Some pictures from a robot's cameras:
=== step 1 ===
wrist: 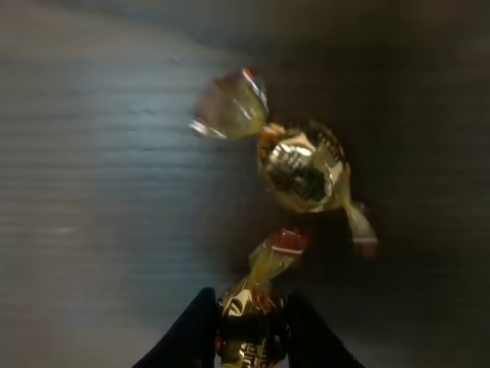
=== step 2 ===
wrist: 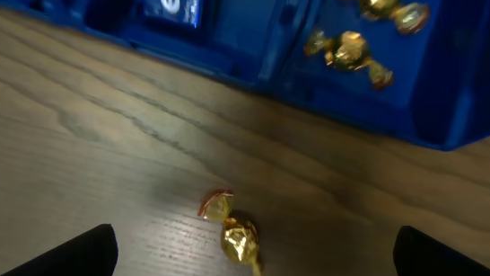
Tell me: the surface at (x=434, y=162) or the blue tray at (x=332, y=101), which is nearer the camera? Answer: the blue tray at (x=332, y=101)
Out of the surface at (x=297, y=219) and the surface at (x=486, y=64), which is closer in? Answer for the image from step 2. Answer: the surface at (x=486, y=64)
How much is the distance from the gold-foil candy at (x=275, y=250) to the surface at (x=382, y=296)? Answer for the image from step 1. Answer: 41 millimetres
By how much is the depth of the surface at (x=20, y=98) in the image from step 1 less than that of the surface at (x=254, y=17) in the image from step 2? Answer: 77 millimetres
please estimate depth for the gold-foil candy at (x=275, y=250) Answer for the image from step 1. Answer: 96 millimetres
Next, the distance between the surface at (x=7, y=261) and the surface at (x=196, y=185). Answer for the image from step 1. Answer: 71 millimetres
